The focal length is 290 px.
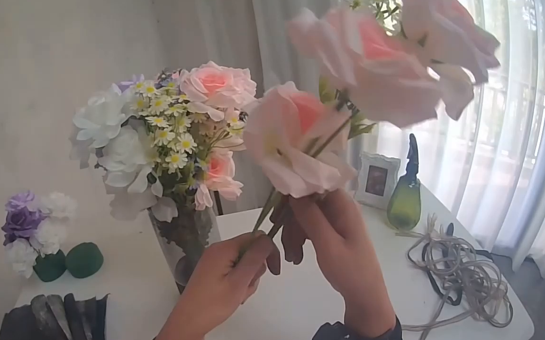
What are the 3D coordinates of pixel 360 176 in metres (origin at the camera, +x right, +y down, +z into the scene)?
(0.234, 0.011, 0.742)

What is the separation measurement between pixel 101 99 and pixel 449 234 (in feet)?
2.358

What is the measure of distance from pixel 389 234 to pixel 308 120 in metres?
0.537

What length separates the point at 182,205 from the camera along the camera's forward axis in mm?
368

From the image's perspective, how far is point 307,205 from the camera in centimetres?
23.8

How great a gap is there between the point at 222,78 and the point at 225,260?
19.6 cm

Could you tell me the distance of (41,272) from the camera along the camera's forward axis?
514 mm

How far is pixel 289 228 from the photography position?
10.65 inches

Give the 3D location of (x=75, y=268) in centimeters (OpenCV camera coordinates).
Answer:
(-46.8, 23.0, 55.3)

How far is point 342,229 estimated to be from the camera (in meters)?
0.230

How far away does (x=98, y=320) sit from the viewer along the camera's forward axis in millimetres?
423

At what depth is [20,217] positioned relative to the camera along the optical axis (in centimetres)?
42.7

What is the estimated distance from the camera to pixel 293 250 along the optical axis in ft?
0.880

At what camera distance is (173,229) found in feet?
1.248

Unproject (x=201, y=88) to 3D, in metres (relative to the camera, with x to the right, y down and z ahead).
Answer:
(-0.073, -0.089, 0.298)
